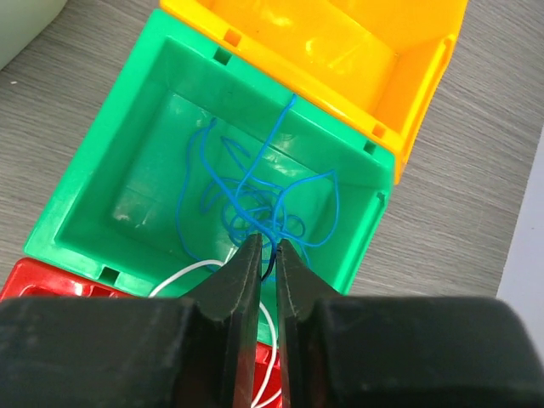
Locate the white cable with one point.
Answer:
(180, 275)

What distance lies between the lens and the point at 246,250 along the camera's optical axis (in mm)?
123

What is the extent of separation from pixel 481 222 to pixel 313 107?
0.781 feet

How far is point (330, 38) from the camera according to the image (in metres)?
0.25

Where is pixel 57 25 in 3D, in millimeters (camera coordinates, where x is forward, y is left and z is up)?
(199, 131, 108)

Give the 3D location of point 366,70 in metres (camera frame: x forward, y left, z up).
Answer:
(0.263, -0.074, 0.105)

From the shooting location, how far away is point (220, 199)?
0.761 ft

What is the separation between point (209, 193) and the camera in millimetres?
230

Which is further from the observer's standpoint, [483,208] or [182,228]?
[483,208]

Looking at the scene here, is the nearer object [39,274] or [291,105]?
[39,274]

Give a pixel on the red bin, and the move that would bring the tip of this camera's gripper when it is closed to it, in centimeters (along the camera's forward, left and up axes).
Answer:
[30,278], offset (-1.4, 9.7, -1.3)

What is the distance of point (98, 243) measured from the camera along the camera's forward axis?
163 mm

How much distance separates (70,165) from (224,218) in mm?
112

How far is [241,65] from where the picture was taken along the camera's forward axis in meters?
0.16

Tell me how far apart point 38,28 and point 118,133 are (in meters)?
0.10

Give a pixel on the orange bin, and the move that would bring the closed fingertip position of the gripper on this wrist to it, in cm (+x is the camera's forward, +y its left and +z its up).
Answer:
(340, 59), offset (10.6, -5.5, 12.9)

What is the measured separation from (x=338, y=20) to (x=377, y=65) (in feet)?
0.15

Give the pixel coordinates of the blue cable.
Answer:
[247,200]

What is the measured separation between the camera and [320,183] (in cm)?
25.6

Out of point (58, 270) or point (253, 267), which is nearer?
point (253, 267)

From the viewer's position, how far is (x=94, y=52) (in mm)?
207
